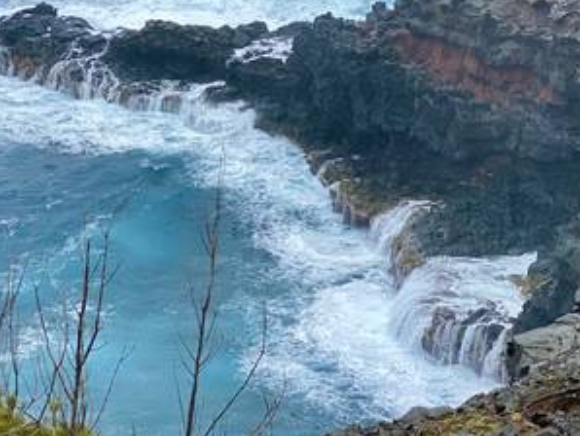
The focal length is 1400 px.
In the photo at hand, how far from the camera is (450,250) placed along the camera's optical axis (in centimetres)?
5413

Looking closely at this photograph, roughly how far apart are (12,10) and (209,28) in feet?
46.3

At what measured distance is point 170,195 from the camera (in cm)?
5975

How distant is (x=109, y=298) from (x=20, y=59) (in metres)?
20.6

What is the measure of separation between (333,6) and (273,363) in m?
30.1

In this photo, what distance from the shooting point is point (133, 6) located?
74701 mm

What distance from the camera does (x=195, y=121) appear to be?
65072 mm

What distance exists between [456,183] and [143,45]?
18.6 m

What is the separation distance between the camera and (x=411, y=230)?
55.5m

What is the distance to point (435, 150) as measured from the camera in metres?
58.1

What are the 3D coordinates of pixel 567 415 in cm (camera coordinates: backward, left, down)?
(-2478, -486, 345)

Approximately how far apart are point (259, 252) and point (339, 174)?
5.99 m

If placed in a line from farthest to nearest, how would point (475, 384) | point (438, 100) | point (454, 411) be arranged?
point (438, 100) → point (475, 384) → point (454, 411)

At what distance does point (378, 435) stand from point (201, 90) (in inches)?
1585

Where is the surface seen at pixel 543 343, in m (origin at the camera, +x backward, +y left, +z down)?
(-28.27, -5.09, 2.51)

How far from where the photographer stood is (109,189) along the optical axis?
60.0m

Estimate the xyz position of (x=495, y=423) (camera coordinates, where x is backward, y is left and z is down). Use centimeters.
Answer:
(-2538, -368, 367)

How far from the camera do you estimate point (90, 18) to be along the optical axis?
73549mm

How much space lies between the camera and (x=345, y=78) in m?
60.1

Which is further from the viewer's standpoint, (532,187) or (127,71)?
(127,71)

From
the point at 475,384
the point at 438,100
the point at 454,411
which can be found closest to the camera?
the point at 454,411

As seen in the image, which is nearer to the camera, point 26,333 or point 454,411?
point 454,411

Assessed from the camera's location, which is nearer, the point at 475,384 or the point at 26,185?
the point at 475,384
